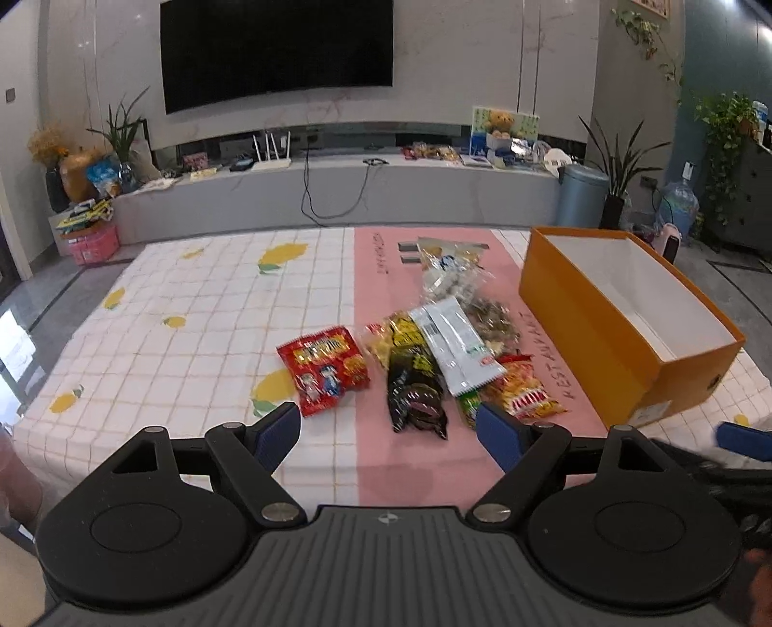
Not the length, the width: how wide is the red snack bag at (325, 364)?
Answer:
7.9 centimeters.
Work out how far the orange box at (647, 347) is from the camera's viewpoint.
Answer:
27.2 centimeters.
